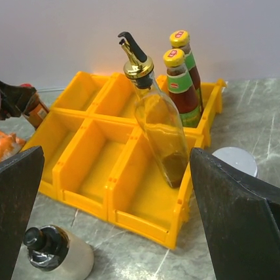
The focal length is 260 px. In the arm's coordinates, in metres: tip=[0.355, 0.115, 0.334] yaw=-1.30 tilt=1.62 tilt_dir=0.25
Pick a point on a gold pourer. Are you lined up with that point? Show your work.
Gold pourer: pixel (158, 123)
Spot straight below the gripper: (197, 276)
Offset right in the picture ≈ 0.001 m
Offset up in the picture ≈ 0.144 m
Picture right, in the arm's axes = (cos(yaw), sin(yaw)) = (cos(-1.30), sin(-1.30)) = (0.267, -0.964)
Picture up, in the arm's axes = (-sin(yaw), cos(yaw)) = (0.964, 0.267)
Move = offset right × picture right + offset up × picture up = 0.001 × (0.267, -0.964) + 0.144 × (0.964, 0.267) = (0.139, 0.037) m
New position = tip + move = (0.355, 0.115) + (0.139, 0.037) = (0.494, 0.152) m
Length of the move = √(0.139² + 0.037²) = 0.144 m
Lined up (within 0.02 m)? 0.144 ≥ 0.02, so no
